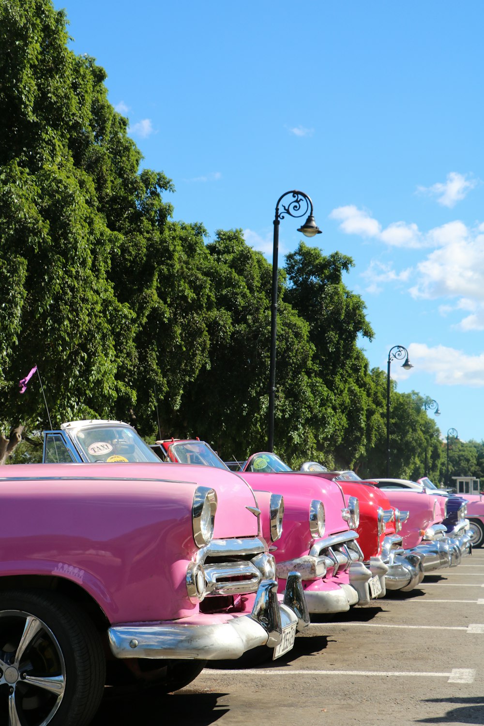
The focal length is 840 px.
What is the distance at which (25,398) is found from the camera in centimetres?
1672

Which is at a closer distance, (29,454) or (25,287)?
(25,287)

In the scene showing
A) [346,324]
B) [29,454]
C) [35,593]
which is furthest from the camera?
[29,454]

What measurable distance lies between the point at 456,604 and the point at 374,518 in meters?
2.57

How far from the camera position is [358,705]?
17.3 ft

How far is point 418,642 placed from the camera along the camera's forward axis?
7730mm

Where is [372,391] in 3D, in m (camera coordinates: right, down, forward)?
(8.64, 1.91, 55.81)

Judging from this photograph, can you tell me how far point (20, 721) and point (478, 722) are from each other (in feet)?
8.35

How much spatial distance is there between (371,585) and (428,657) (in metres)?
1.08

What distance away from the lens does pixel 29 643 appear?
13.3 feet

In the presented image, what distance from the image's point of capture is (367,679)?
6.09 metres

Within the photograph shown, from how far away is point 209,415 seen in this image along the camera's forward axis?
2884cm

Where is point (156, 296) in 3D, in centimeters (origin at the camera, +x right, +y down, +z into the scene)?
(-222, -172, 2181)

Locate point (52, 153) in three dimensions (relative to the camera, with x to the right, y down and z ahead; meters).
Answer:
(-3.82, -4.23, 17.02)

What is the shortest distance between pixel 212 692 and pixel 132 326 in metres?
15.0

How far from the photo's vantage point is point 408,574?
10039 mm

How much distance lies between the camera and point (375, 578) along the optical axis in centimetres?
812

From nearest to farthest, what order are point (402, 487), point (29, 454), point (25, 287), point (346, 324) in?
point (25, 287) → point (402, 487) → point (346, 324) → point (29, 454)

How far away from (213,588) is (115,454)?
7.54 ft

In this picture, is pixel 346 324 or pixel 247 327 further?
pixel 346 324

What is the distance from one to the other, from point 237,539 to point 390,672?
2.41 m

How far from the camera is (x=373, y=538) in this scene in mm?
9031

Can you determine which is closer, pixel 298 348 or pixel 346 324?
pixel 298 348
